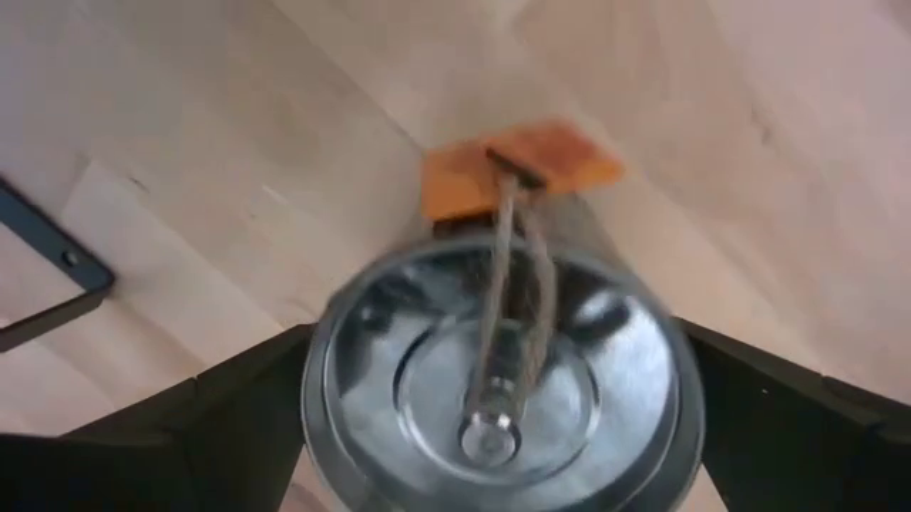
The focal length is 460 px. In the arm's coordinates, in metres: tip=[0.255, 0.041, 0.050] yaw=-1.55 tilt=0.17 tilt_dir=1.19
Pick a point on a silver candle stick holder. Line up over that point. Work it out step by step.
Silver candle stick holder: at (490, 377)
Spot straight below the gripper: (495, 336)
Gap right in the image ≈ 0.001 m
Gap up in the image ≈ 0.001 m
Image right, in the arm's axes = (cos(yaw), sin(yaw)) = (cos(-1.55), sin(-1.55)) = (0.021, -1.000)
Image up, in the arm's axes = (-sin(yaw), cos(yaw)) = (1.000, 0.021)
Move = gap right × image right + gap up × image up = 0.001 × (0.021, -1.000) + 0.001 × (1.000, 0.021) = (0.001, -0.001) m
New position = tip + move = (0.255, 0.041) + (0.001, -0.001) = (0.256, 0.040) m
Length of the move = √(0.001² + (-0.001)²) = 0.001 m
Lined up already (within 0.02 m)? 0.001 < 0.02, so yes
